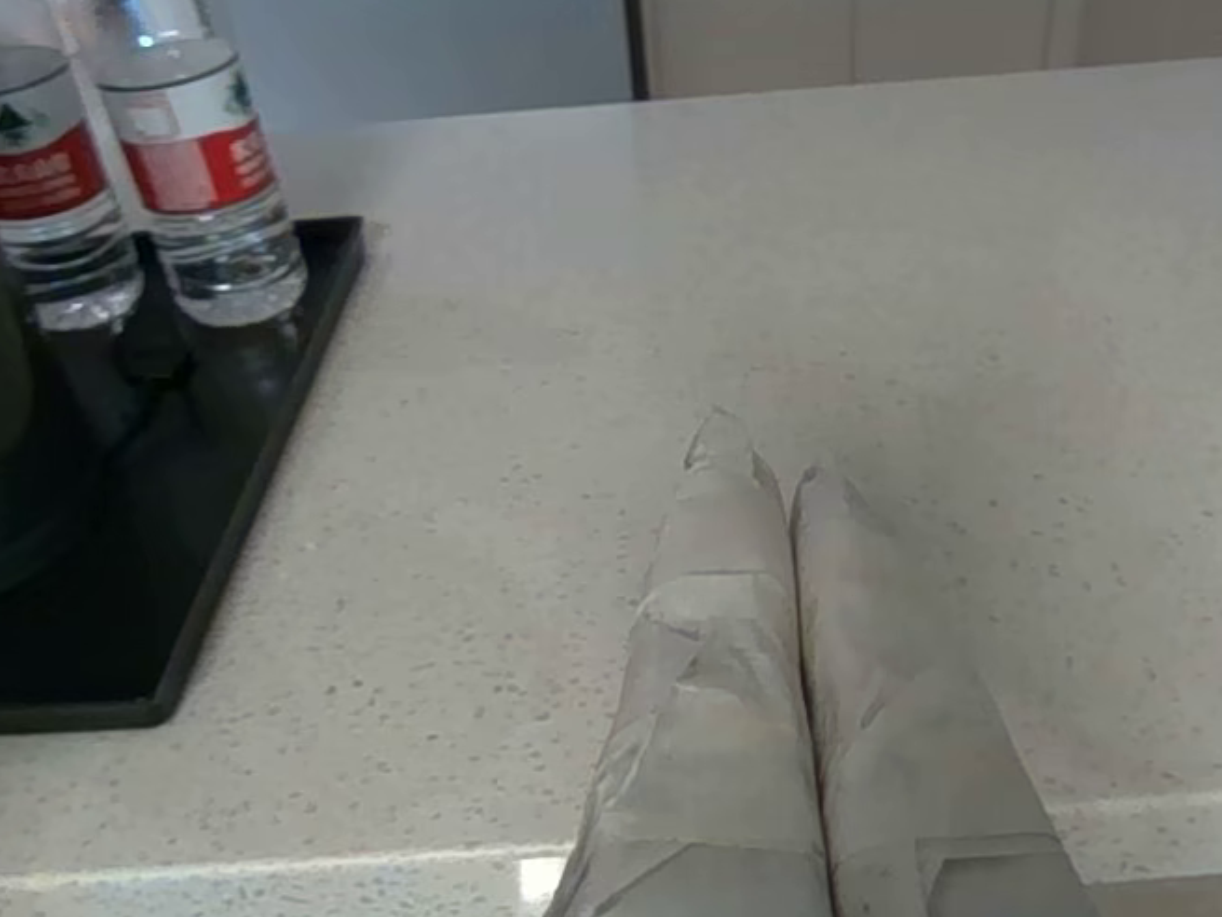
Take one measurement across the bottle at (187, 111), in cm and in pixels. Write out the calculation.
Actual span ≈ 6.2 cm
Edges: (115, 139), (246, 89)
Apparent span = √((246 − 115)² + (139 − 89)²) = 140 px
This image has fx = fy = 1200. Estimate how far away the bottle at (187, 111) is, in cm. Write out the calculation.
Depth = focal length × actual span / apparent span = 1200 × 6.2 / 140 = 53.1 cm
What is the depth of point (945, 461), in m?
0.473
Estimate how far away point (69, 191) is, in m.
0.562
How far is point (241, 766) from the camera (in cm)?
37.9
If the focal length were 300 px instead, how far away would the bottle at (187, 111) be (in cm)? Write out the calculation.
Depth = focal length × actual span / apparent span = 300 × 6.2 / 140 = 13.3 cm
